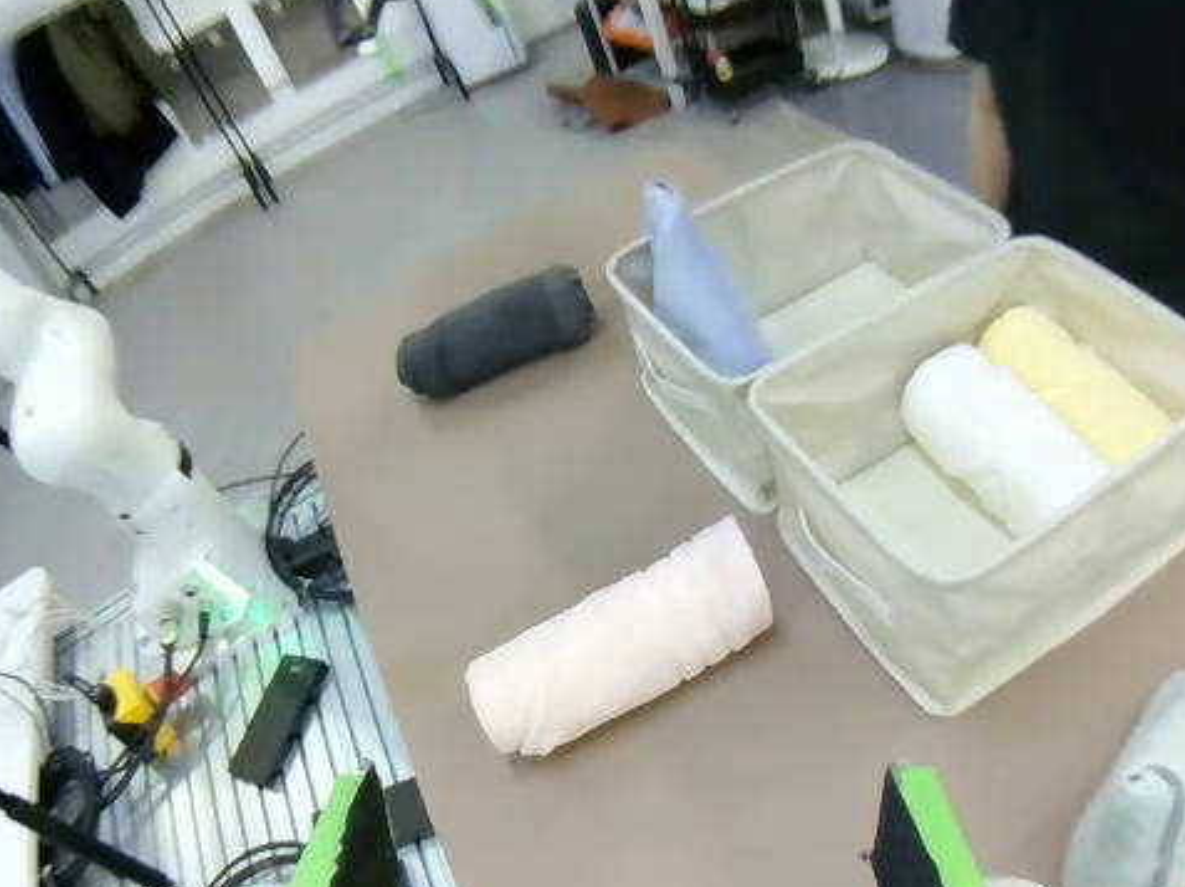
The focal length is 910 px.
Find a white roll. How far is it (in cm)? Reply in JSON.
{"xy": [644, 634], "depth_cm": 59.4}
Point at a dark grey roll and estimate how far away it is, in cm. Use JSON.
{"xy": [527, 319], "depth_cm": 87.7}
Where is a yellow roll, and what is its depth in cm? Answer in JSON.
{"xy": [1069, 376], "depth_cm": 60.3}
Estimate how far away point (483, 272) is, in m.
1.066
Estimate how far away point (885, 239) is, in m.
0.806
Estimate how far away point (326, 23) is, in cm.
346.0
